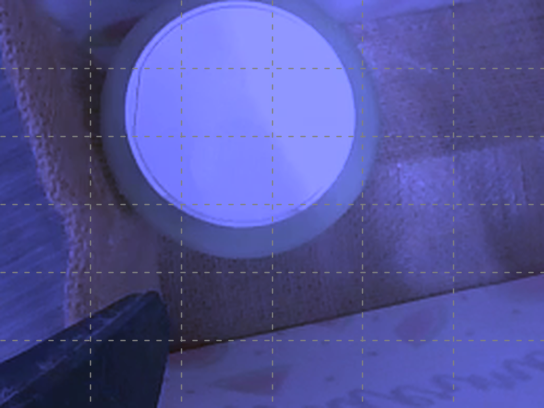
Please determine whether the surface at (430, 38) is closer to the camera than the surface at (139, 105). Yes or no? No.
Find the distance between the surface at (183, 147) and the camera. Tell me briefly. About 17.4 cm.
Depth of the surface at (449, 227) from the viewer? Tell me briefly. Maybe 33.3 cm.
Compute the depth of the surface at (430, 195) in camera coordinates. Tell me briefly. 33.2 cm.
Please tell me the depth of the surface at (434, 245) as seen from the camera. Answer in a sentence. It's 33.3 cm away.
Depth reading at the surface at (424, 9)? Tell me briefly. 32.1 cm from the camera.
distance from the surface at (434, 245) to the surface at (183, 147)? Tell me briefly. Estimated: 18.3 cm.
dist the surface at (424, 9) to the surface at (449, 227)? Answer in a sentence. It comes to 8.8 cm.
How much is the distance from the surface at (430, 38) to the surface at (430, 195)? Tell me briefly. About 6.3 cm, straight-line.
